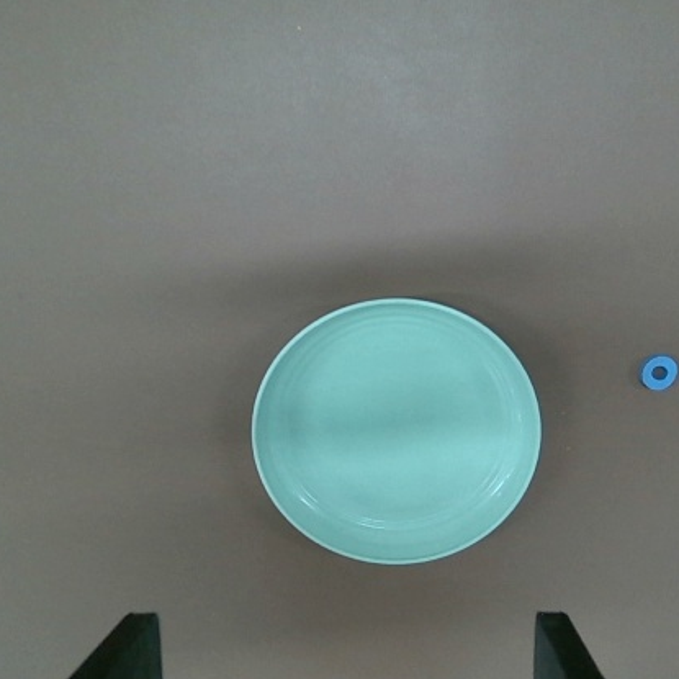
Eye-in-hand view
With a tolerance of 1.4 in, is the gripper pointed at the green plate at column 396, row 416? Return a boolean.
true

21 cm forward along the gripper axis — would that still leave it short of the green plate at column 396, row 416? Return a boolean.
true

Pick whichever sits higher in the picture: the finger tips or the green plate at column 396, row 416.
the green plate at column 396, row 416

